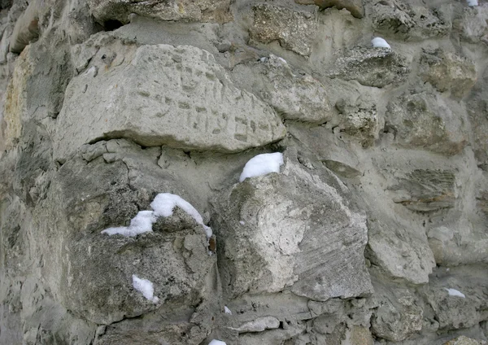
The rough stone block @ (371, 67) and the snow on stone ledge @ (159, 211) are 0.7 meters apart.
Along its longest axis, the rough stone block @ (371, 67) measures 0.2 meters.
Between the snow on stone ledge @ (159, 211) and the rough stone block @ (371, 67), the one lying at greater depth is the rough stone block.
